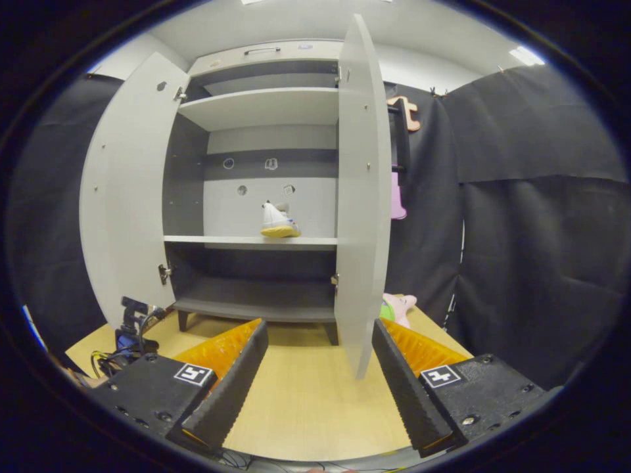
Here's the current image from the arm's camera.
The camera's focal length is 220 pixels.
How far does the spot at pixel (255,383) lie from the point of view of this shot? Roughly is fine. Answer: 0.34 metres
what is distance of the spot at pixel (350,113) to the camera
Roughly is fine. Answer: 0.33 metres
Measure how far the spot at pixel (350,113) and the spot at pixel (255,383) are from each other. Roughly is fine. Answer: 0.66 metres
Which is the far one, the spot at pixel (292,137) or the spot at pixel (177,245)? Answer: the spot at pixel (292,137)
